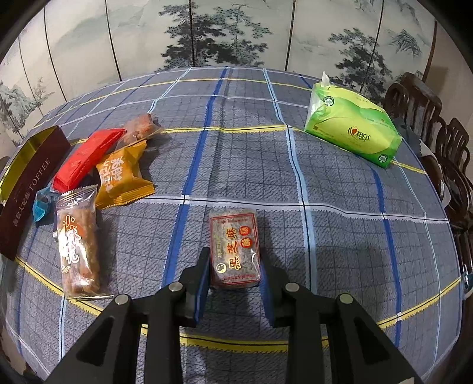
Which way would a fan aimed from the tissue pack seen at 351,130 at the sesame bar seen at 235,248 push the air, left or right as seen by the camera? left
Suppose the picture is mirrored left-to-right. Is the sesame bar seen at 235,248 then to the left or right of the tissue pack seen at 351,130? right
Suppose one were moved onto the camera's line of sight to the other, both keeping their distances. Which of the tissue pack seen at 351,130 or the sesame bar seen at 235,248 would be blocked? the tissue pack
